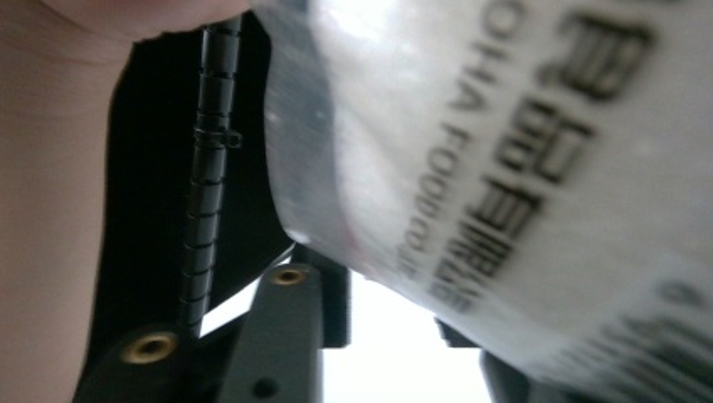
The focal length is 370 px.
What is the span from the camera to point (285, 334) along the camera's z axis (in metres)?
0.066

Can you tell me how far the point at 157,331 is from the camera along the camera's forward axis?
0.225 feet

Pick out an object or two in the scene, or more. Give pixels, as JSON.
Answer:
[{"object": "packet", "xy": [503, 168]}]

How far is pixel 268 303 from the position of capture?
0.239 ft

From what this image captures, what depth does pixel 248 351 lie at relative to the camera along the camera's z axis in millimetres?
62
